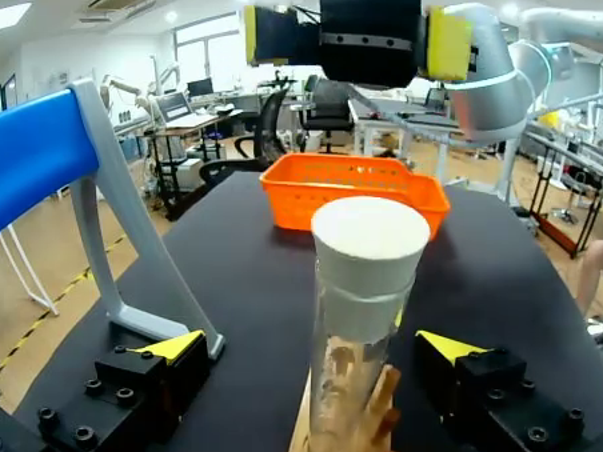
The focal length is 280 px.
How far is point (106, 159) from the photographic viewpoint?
6.49 inches

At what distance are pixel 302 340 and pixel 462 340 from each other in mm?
176

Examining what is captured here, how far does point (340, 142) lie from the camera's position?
373.2cm

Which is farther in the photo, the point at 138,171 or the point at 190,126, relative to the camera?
the point at 138,171

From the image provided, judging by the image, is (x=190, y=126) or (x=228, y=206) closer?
(x=228, y=206)

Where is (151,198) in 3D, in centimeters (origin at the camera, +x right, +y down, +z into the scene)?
(-152.1, -29.0, 258.1)

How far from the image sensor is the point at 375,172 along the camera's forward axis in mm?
517

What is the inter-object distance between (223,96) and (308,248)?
5.250 m

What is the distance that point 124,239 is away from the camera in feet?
6.321

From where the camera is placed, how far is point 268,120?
1.306 m

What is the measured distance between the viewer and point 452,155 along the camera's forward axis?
12.061ft

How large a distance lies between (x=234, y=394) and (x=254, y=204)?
0.389m

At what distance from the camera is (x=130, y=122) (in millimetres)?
2751

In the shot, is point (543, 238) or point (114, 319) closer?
point (114, 319)

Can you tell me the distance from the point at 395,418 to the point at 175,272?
203 millimetres

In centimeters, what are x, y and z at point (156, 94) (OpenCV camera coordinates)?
(-156.7, -143.0, 253.4)

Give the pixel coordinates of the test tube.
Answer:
(351, 339)

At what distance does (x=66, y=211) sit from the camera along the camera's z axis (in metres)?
2.506
